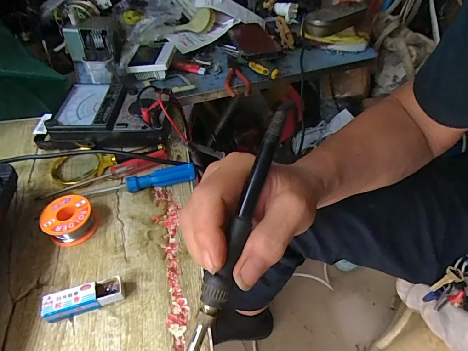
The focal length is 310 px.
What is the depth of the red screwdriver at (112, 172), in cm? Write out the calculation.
Edge pixels: (36, 198), (166, 155)
Physical size across the view ≈ 18.4 cm
Apparent size = √((166 - 36)² + (198 - 155)²) = 137 px
Depth = focal length × physical size / apparent size = 310 × 18.4 / 137 = 41.6 cm
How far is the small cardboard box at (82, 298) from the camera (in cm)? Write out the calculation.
Edge pixels: (40, 311), (122, 287)
Physical size across the view ≈ 8.5 cm
Apparent size = √((122 - 40)² + (311 - 287)²) = 85 px
Depth = focal length × physical size / apparent size = 310 × 8.5 / 85 = 31.0 cm
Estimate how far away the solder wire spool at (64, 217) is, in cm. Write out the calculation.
Edge pixels: (38, 221), (97, 222)
Physical size across the view ≈ 6.9 cm
Apparent size = √((97 - 38)² + (222 - 221)²) = 59 px
Depth = focal length × physical size / apparent size = 310 × 6.9 / 59 = 36.3 cm
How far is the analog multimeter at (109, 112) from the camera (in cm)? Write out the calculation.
Edge pixels: (33, 132), (169, 130)
Physical size across the view ≈ 20.9 cm
Apparent size = √((169 - 33)² + (132 - 130)²) = 136 px
Depth = focal length × physical size / apparent size = 310 × 20.9 / 136 = 47.6 cm
